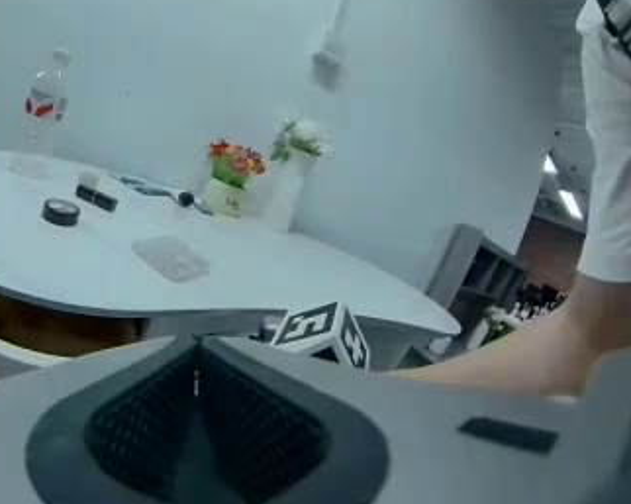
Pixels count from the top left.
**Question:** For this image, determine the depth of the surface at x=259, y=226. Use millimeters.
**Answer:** 829 millimeters

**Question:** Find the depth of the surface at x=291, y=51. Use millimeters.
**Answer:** 789 millimeters

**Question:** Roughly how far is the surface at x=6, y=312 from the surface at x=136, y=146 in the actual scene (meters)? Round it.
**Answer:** 0.54 meters

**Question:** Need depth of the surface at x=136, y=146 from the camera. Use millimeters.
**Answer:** 650 millimeters

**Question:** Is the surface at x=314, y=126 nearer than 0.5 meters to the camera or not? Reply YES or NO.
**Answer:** NO

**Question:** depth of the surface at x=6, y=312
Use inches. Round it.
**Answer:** 11 inches

